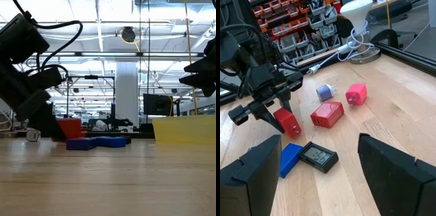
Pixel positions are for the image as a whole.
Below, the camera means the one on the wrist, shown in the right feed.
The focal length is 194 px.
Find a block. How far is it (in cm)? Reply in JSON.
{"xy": [287, 122], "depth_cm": 37.2}
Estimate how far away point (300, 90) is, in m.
0.599
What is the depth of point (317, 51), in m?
2.279
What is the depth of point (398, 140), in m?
0.300
